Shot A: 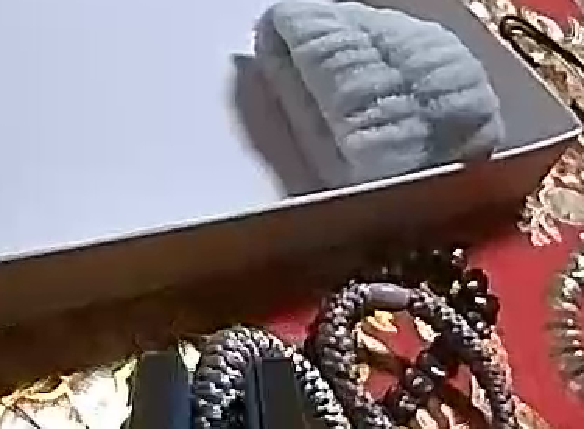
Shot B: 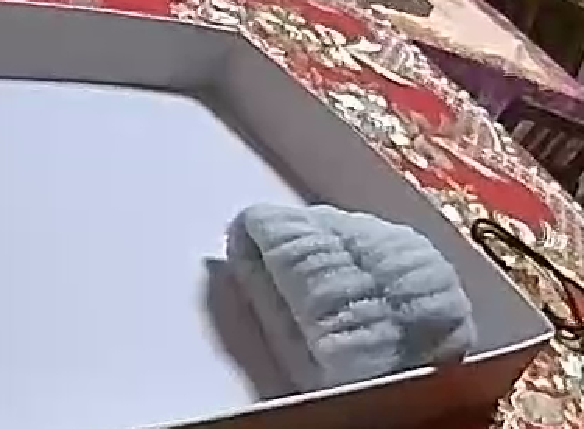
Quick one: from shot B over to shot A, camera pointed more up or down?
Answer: Down
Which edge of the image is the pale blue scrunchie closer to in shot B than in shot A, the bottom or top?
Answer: Bottom
